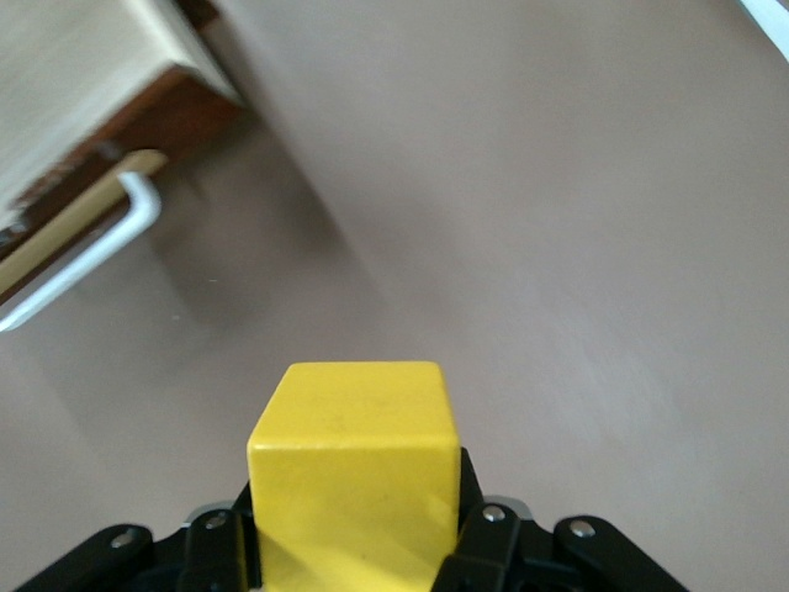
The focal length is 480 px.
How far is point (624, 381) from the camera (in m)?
0.41
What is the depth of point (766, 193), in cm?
38.4
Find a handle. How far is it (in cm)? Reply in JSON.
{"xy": [143, 196], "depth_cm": 32.6}
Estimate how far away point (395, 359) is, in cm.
44.4
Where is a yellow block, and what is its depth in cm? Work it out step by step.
Position in the image: (354, 449)
Edge pixels: (250, 477), (459, 477)
Apparent size = 459 − 250 = 209 px
Real size ≈ 4.9 cm
Distance from the camera = focal length × real size ÷ apparent size = 480 × 4.9 ÷ 209 = 11.3 cm
